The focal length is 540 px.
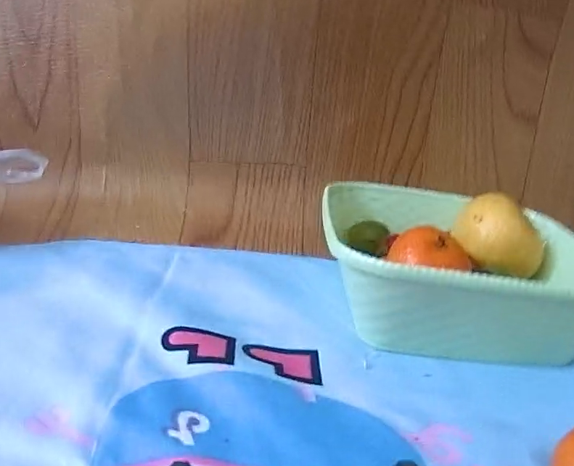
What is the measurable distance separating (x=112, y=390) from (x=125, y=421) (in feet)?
0.07

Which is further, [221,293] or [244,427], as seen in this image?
[221,293]

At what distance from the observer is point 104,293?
0.983 feet

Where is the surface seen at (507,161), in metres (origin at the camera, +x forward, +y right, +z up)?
(0.405, 0.173, 0.062)

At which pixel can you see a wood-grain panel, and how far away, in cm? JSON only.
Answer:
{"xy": [215, 31], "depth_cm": 36.3}

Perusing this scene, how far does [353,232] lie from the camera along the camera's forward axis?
0.38 metres

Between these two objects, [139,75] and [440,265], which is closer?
[440,265]

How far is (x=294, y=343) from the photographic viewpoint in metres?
0.27

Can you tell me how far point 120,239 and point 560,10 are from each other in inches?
14.46

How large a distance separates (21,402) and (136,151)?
0.788ft

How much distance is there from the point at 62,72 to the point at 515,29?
334 mm

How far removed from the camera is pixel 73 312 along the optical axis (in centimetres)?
27.7

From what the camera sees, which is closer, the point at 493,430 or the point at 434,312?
the point at 493,430

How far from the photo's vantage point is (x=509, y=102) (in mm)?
385

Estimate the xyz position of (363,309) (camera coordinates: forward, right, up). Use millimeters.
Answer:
(261, 38, -37)

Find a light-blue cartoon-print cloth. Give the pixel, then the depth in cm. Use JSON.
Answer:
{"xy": [11, 321], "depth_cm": 26.6}

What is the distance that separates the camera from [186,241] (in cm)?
38.8

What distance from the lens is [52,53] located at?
1.217 feet

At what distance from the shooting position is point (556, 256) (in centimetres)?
34.5
